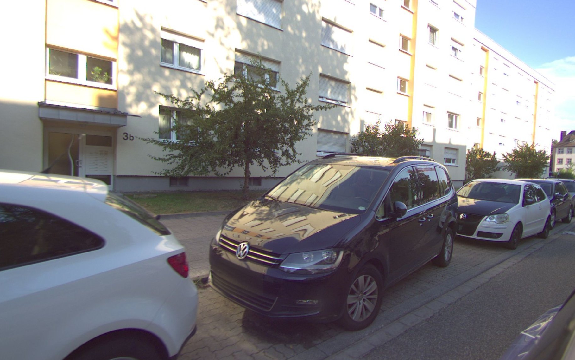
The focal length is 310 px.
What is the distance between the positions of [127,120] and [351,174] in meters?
8.96

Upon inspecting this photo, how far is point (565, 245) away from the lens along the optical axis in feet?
24.2

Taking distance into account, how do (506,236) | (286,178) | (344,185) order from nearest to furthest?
(286,178)
(344,185)
(506,236)

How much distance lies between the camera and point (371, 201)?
3.32 m

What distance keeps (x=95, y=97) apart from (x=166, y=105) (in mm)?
2324

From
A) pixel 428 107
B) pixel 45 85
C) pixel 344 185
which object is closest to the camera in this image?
pixel 344 185

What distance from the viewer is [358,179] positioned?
5851mm

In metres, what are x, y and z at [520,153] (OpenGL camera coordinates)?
(25.50, 2.80, -35.16)

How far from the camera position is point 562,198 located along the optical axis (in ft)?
33.3

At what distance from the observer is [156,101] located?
11.3m

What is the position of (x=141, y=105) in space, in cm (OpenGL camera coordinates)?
(-519, 254, -1099)

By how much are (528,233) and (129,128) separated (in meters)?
11.9

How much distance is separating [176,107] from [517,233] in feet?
36.5

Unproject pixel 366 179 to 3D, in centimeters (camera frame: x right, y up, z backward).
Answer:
(142, 1, -568)

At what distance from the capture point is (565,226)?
10151 millimetres

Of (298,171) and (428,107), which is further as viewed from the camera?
(428,107)

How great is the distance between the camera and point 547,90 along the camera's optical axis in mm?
48452

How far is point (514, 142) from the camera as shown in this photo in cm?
4108

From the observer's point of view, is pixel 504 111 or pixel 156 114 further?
pixel 504 111

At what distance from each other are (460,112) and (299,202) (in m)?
27.3

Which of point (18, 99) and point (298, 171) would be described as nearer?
point (298, 171)

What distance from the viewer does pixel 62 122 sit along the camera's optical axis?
32.7 ft

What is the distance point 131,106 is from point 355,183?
8696 mm
